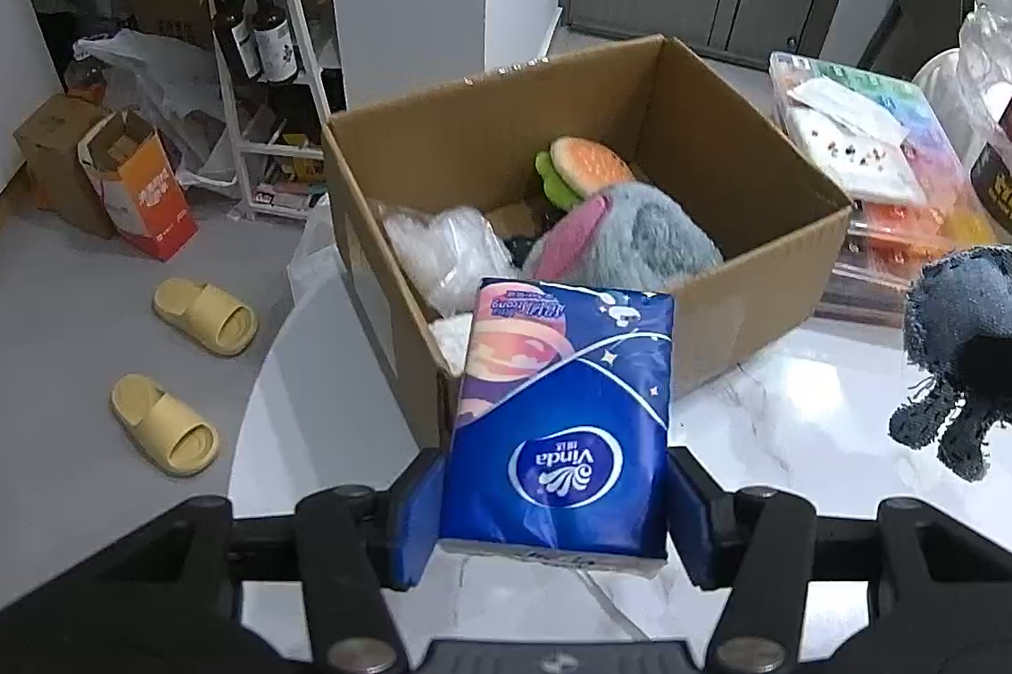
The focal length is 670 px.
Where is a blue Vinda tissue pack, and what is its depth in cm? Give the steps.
Pixel: (561, 423)
Edges: (457, 413), (667, 431)
Span in the image = √((667 - 457)² + (431 - 413)²) = 211 px
Real span ≈ 4.8 cm
Distance = focal length · real span / span in the image = 670 · 4.8 / 211 = 15.2 cm
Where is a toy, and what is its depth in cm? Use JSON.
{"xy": [626, 237], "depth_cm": 27.8}
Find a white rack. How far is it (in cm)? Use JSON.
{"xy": [253, 136], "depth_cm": 116.8}
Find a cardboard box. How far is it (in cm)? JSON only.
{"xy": [125, 160], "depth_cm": 102.6}
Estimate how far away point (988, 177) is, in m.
0.373
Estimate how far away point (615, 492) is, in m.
0.139
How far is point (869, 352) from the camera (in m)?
0.361
